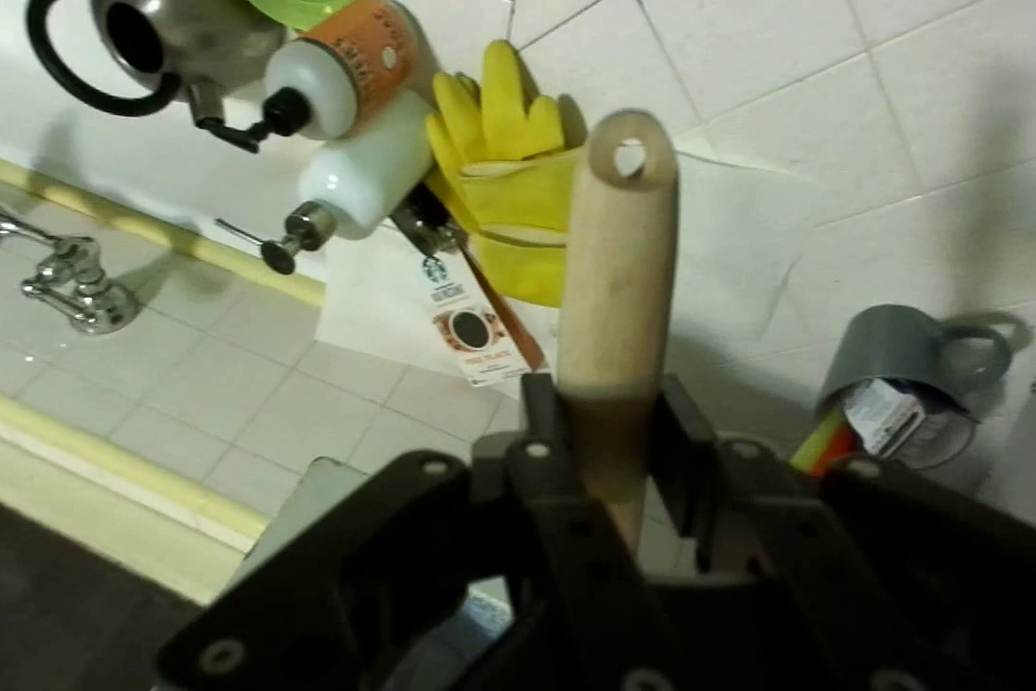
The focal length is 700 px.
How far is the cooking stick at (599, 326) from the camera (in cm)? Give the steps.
Actual size ~ 2.2 cm
Endpoints: (560, 322), (667, 334)
Apparent size = sqrt((667 - 560)**2 + (334 - 322)**2) = 108 px
Depth = focal length * actual size / apparent size = 700 * 2.2 / 108 = 14.3 cm
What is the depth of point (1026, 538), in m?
0.102
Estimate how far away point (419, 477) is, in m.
0.116
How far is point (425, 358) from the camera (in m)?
0.774
